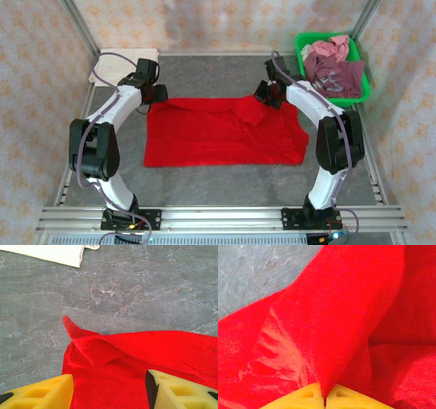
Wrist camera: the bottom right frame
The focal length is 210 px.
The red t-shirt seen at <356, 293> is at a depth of 5.7 in.
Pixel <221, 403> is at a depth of 10.2 in.
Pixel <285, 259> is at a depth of 7.7 in.
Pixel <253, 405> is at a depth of 9.4 in.
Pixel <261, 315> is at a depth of 8.3 in.
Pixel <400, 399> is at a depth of 6.6 in.
